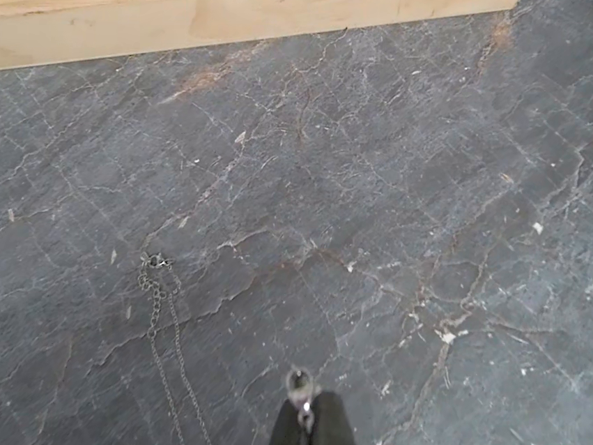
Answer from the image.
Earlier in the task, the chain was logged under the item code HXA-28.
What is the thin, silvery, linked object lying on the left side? It is a thin metal chain, like a necklace.
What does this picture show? A thin metal chain lies on a dark, stone-like surface with pale veins, with a light wooden piece along the top and the tip of a dark gripper at the bottom.
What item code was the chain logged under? HXA-28
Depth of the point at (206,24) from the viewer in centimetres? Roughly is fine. 23cm.
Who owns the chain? I can't tell from the photo who owns it.
